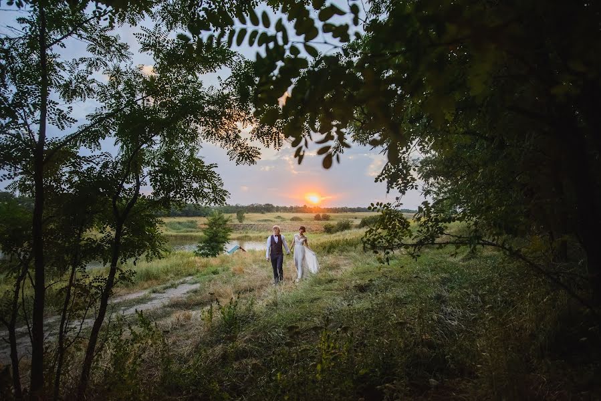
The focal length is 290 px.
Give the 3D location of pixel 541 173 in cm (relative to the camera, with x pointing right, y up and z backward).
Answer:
(174, 20, -209)

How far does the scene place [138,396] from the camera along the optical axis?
9.19 ft

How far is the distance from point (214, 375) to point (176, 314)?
12.6 feet

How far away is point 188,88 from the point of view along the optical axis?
3.47 m

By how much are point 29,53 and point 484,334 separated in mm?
5487

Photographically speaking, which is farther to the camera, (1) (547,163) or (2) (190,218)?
(2) (190,218)

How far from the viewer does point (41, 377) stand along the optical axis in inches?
112

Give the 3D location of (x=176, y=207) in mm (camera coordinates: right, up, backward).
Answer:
(-1534, -87, -3562)

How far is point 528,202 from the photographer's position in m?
2.68

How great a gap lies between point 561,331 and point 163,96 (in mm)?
4999

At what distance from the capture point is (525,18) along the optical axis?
1076mm

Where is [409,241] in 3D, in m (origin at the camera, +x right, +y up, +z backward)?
(4.79, -1.81, -12.69)

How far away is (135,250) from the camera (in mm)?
3486

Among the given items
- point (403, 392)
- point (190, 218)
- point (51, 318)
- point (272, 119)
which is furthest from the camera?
point (190, 218)

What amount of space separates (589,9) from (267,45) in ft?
3.74

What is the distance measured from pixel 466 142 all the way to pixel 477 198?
66 centimetres

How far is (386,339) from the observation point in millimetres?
3559

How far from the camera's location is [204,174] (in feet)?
11.8

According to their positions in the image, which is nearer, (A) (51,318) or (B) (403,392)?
(B) (403,392)

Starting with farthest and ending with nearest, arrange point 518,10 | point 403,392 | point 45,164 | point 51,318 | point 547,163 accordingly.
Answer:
point 51,318, point 45,164, point 403,392, point 547,163, point 518,10

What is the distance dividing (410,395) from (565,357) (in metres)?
1.50

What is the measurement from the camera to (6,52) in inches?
105

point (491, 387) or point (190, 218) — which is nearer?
point (491, 387)
